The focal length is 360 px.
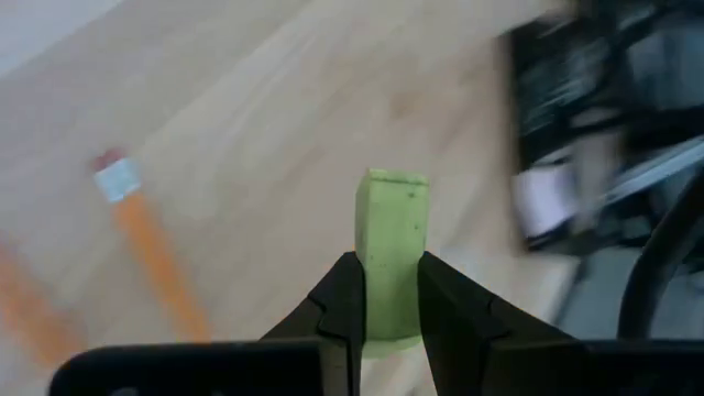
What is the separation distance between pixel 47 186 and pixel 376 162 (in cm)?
16.8

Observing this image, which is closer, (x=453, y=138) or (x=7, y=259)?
(x=7, y=259)

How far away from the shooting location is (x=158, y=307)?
0.16 meters

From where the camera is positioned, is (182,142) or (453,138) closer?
(182,142)

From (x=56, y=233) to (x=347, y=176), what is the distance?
14.3cm

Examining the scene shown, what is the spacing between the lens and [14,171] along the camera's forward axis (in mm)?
135

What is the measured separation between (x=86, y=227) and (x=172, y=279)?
4.2cm

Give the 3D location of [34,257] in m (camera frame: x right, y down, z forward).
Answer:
(-0.126, 0.022, 0.139)

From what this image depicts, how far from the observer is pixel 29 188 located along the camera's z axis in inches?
5.41

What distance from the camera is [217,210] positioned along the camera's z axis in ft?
0.58

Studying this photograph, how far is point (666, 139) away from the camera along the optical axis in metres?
0.45

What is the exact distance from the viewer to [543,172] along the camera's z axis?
0.35 metres

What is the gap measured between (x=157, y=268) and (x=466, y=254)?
0.731 feet

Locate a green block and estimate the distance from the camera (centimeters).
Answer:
(392, 252), 9.5 centimeters

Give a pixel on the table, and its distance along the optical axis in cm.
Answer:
(253, 154), 18.8 cm

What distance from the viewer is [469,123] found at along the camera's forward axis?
11.41 inches

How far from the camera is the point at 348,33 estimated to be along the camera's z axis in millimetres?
221

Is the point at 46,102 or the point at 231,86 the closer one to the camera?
the point at 46,102

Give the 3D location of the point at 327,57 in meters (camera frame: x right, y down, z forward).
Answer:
(-0.017, -0.086, 0.213)
